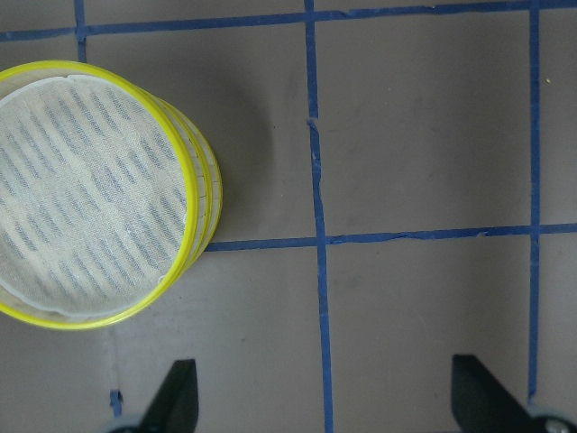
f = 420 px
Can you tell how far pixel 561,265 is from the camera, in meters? 0.466m
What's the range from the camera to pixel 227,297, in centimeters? 47.4cm
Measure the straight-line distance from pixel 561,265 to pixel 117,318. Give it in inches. 18.2in
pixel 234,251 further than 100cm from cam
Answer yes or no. no
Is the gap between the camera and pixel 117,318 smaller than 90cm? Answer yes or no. yes
